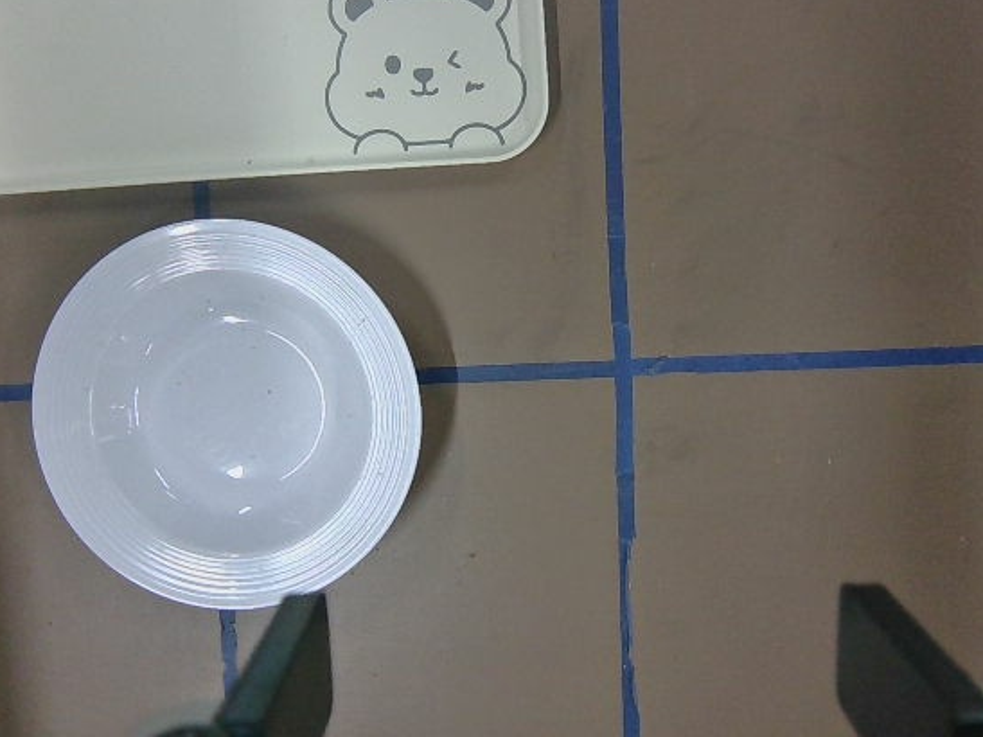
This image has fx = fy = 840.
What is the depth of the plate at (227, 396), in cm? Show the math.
Real span ≈ 22.3 cm
Edge pixels: (226, 220), (226, 606)
Span in pixels = 606 - 220 = 386 px
Distance from the camera = focal length * real span / span in pixels = 840 * 22.3 / 386 = 48.5 cm
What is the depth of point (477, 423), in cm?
50.0
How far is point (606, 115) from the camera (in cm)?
48.3
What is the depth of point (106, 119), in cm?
49.6
